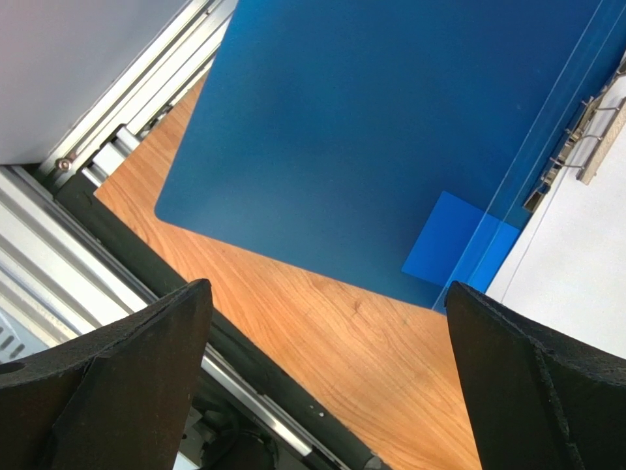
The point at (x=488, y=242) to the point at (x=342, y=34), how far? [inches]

8.0

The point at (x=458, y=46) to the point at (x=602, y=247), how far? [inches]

8.2

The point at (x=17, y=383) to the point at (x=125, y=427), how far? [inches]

1.3

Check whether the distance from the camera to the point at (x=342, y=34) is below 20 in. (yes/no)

yes

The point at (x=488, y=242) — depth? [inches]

13.8

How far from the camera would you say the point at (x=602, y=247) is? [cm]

34.8

